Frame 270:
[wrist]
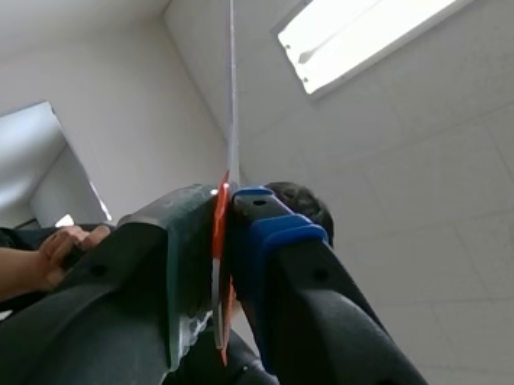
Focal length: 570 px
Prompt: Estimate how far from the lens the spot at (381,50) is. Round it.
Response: 1.7 meters

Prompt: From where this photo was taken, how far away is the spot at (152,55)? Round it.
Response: 2.7 meters

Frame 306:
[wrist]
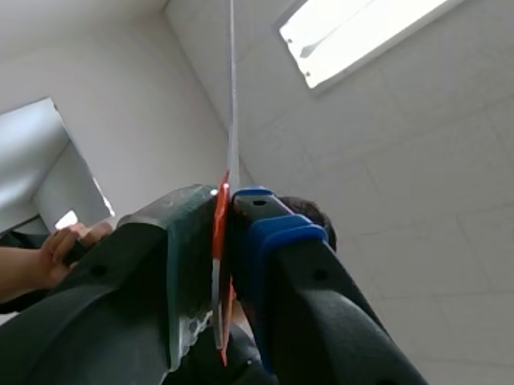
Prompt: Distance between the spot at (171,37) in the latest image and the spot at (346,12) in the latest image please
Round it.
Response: 1.2 meters

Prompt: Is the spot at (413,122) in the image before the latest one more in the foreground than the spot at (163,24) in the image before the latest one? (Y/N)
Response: Y

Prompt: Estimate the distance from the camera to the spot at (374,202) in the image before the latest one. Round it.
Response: 2.1 meters

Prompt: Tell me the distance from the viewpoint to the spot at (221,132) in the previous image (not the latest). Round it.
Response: 2.8 meters

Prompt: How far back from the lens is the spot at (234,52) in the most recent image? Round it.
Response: 2.4 meters

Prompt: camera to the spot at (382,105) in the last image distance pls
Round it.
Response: 1.8 meters

